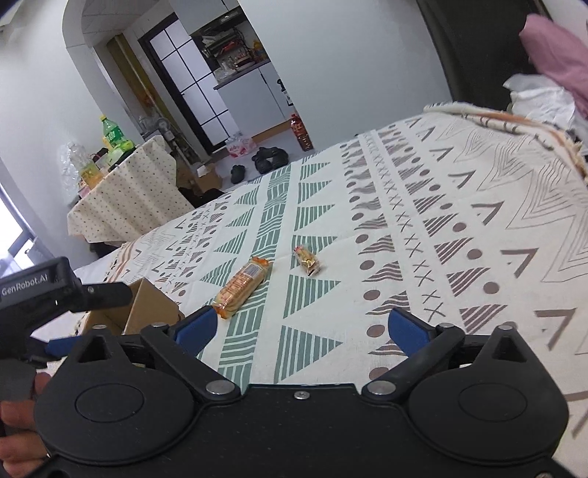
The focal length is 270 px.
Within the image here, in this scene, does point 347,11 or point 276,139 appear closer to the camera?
point 347,11

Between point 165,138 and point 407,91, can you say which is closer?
point 407,91

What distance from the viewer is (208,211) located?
68.9 centimetres

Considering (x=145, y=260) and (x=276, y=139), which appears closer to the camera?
(x=145, y=260)

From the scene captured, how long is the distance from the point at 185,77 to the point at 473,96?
10.898 ft

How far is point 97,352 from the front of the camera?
0.067 meters

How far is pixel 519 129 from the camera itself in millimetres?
287

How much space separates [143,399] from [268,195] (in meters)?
0.558

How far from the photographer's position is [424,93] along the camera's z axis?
129.9cm

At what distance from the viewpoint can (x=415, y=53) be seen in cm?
115.0

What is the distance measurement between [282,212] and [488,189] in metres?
0.349

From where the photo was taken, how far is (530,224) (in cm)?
22.3

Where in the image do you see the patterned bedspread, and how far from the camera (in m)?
(459,257), 0.254 m

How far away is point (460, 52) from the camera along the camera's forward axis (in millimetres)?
410

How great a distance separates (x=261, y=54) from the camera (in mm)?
2467

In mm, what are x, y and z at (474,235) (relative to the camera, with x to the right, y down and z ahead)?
(193, -7, 263)

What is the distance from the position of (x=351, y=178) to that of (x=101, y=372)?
1.537 feet

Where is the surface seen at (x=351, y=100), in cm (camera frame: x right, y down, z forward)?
(28.4, -80.4, 140.0)
